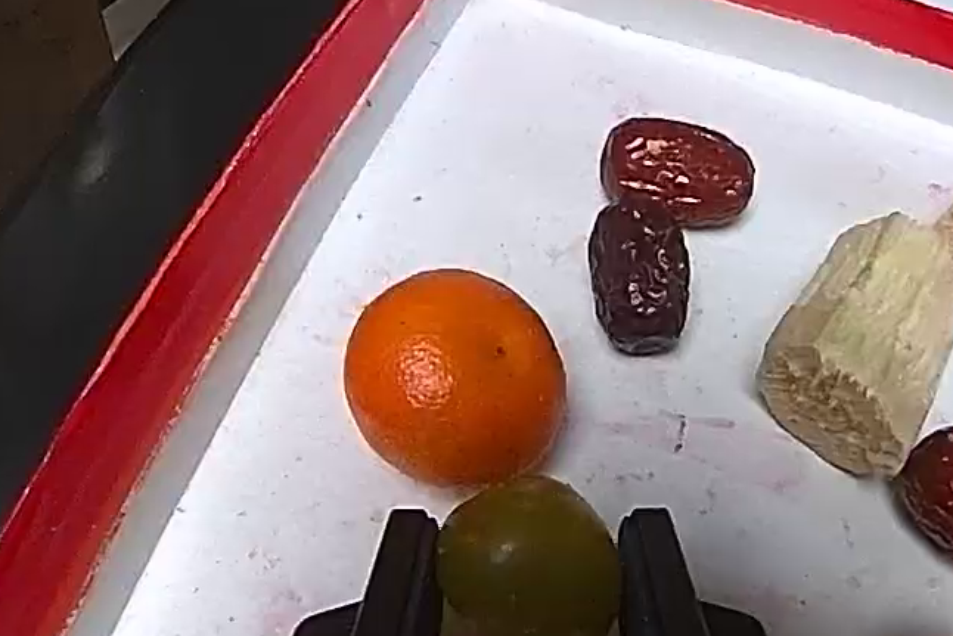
In the real world, how wide is the small orange at [452, 369]?
(A) 3.3 centimeters
(B) 5.4 centimeters
A
